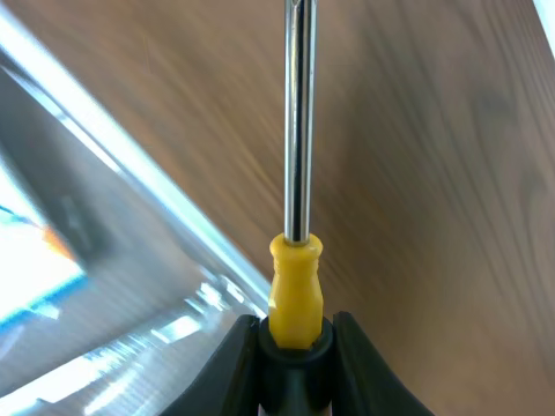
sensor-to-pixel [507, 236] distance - 0.32 m
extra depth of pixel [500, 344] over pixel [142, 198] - 0.13 m
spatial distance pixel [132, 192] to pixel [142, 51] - 0.08 m
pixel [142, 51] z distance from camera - 0.20 m
